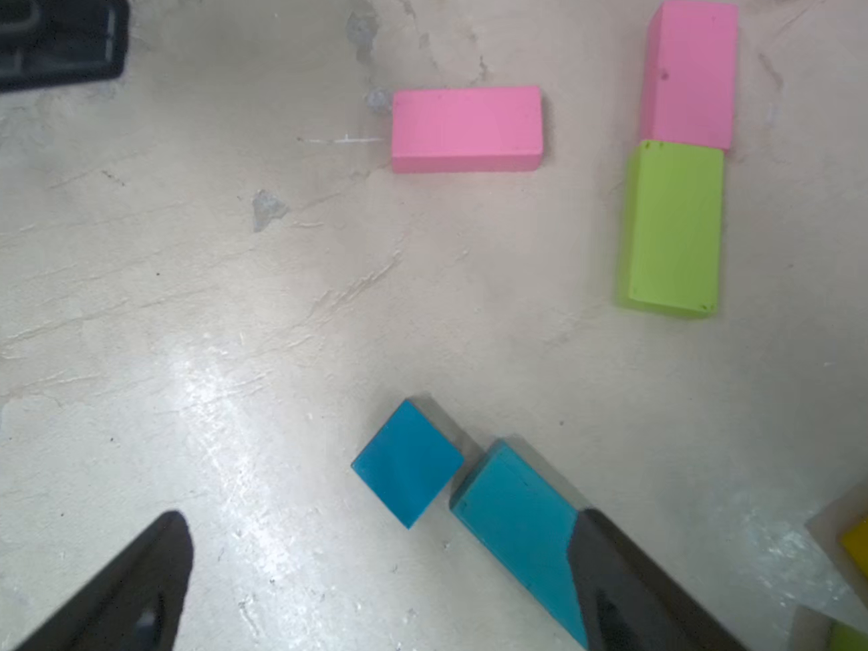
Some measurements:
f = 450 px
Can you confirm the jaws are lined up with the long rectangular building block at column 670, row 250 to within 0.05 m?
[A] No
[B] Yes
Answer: [A]
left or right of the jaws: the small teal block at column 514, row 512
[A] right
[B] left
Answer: [A]
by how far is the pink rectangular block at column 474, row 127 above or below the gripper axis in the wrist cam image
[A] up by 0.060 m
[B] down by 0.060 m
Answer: [A]
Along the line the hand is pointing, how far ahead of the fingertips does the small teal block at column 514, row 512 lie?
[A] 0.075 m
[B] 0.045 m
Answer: [B]
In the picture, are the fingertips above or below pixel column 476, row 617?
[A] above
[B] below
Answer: [A]
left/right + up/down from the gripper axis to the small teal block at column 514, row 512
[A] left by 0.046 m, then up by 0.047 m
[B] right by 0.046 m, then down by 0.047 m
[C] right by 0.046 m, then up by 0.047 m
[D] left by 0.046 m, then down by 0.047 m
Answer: [B]
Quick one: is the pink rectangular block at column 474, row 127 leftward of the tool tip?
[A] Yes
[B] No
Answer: [B]
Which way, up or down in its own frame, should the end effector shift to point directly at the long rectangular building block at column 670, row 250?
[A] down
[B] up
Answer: [B]
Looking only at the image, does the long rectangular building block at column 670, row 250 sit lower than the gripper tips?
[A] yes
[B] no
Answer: [B]
